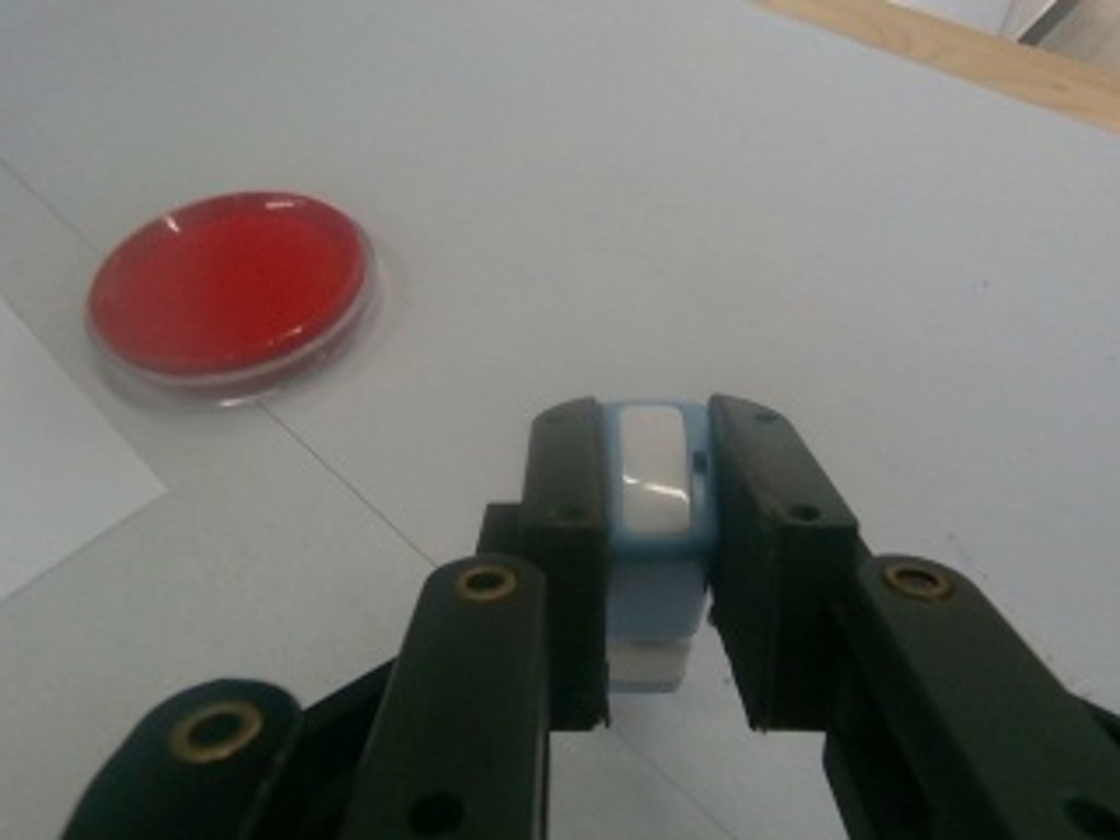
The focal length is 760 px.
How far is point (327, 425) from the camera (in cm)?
20.1
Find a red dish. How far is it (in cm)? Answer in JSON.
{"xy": [229, 285], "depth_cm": 21.7}
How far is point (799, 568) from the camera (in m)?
0.07
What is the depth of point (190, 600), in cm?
17.0
